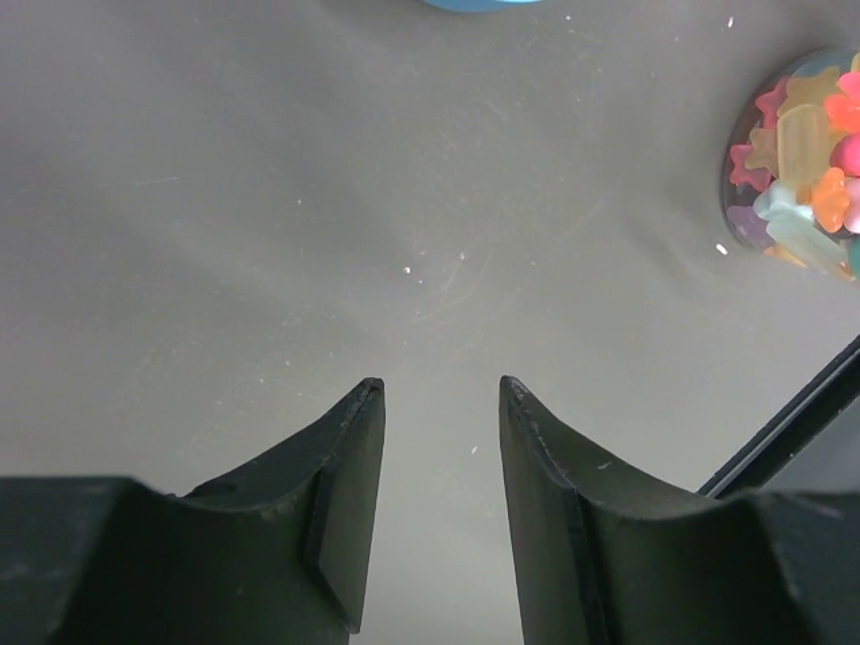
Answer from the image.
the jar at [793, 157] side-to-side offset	right 13 centimetres
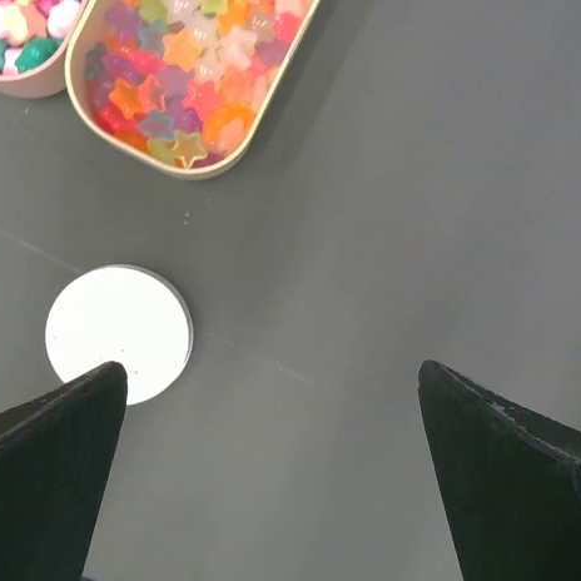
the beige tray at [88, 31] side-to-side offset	left 10 centimetres
